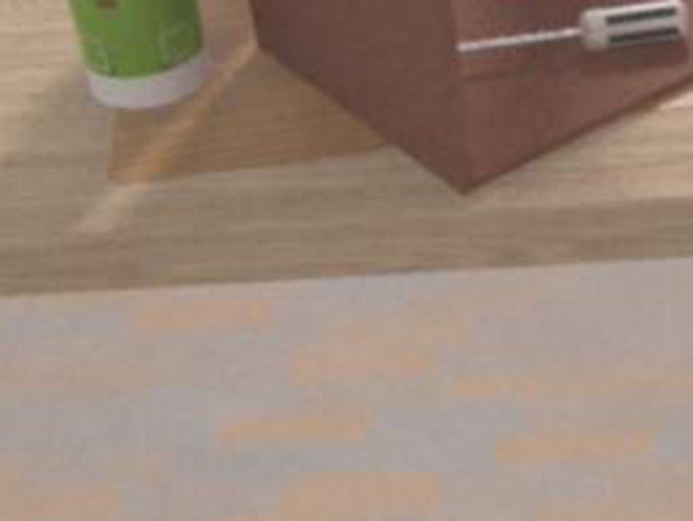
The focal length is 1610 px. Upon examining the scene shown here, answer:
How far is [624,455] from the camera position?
1.65 metres

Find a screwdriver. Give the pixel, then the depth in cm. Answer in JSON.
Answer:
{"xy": [613, 28], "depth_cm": 67.2}

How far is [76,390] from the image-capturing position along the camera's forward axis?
6.112 feet

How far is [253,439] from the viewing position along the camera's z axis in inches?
69.08

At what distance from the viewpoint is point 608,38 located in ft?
2.21

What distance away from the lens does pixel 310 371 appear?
6.000 feet

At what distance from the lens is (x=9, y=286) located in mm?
656

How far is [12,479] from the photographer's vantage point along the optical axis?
176.1 cm

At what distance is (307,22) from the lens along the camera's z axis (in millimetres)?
679
